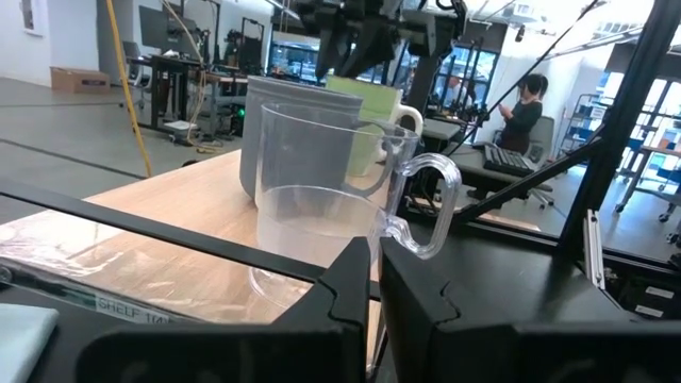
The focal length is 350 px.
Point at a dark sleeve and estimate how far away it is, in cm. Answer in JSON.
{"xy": [526, 113], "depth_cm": 336.6}
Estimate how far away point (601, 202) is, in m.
0.65
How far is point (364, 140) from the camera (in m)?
0.14
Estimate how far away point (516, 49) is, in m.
4.34
